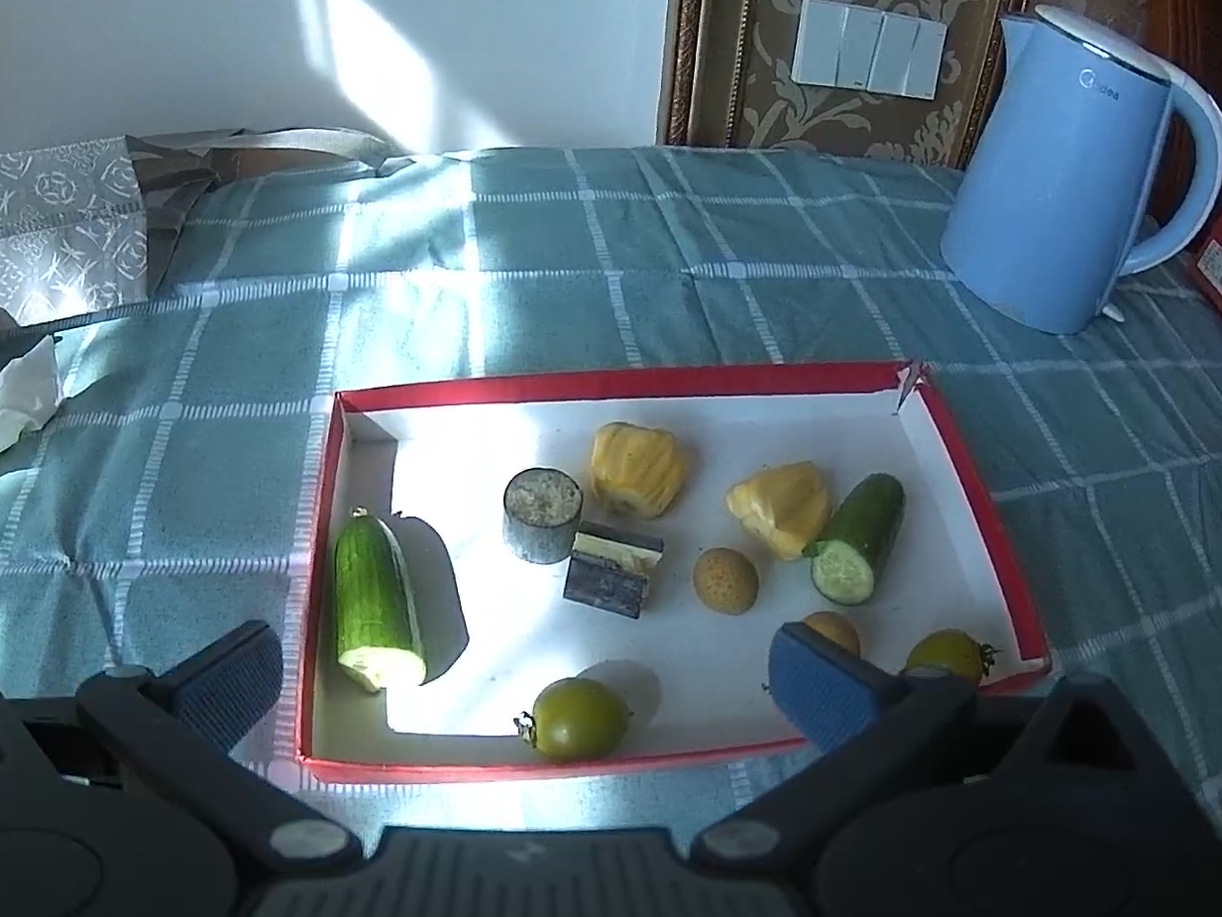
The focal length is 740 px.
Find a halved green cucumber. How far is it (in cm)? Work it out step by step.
Position in the image: (377, 617)
Edge pixels: (334, 607), (411, 593)
Span in pixels = sqrt((411 - 334)^2 + (607 - 593)^2) = 78 px
Actual span ≈ 3.1 cm
Distance = focal length * actual span / span in pixels = 740 * 3.1 / 78 = 29.4 cm
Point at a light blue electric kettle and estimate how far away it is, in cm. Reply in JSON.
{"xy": [1043, 228], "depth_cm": 42.5}
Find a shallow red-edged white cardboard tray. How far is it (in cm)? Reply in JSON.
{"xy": [431, 451], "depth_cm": 37.0}
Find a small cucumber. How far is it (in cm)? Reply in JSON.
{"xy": [849, 554], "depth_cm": 29.7}
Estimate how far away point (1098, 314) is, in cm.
46.7
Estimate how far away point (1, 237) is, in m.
0.41
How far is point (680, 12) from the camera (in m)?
0.56
